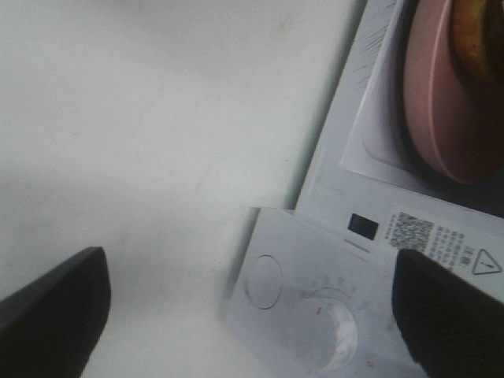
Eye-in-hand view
> Which way should you move, and how far in each direction, so you point directly at the burger at x=480, y=40 in cm?
right 17.0, then up 6.0
> Gripper needs to go left or right to reach the plate at x=441, y=103?
right
> Give the lateral move that would center the gripper on the dial at x=331, y=326. Answer in cm.
right 4.3
> The burger at x=480, y=40: still ahead of the fingertips after they advance 30 cm in the direction they face?
nope
> Looking down the gripper's axis, how far ahead of the tips is the plate at x=441, y=103 in cm? Just the number.
21.6
